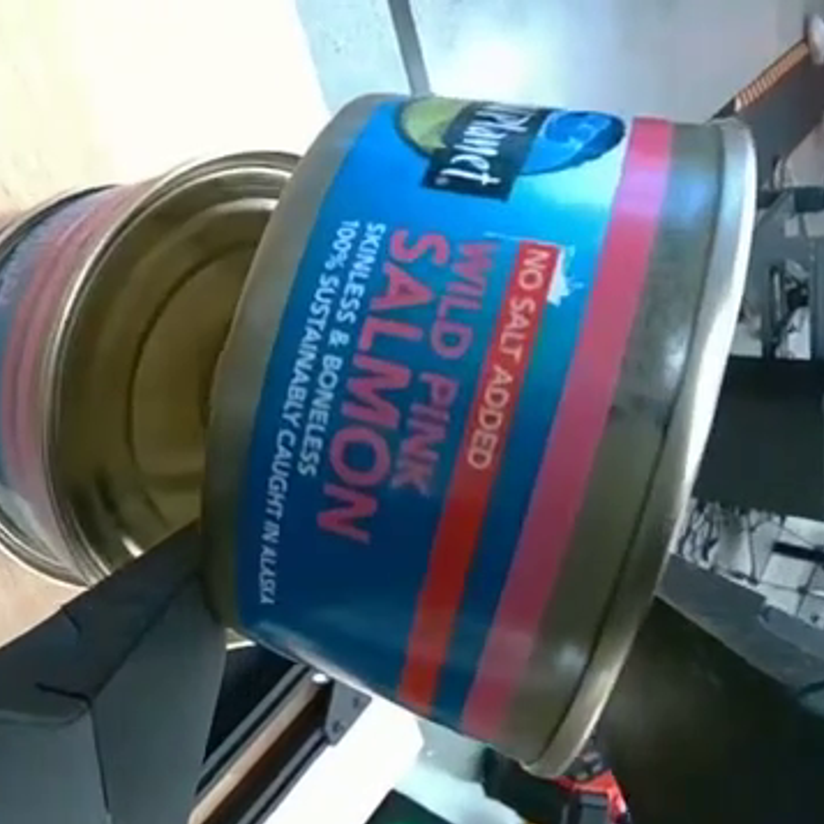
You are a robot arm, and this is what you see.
Question: Tell me the up/down offset of the blue salmon can at (478, 416) relative to the end effector's line of sight in the wrist image. [centimetres] Don't use digits.
Answer: up by three centimetres

Question: Estimate depth: the blue salmon can at (478, 416). [centimetres] Don't use digits.
Answer: seven centimetres

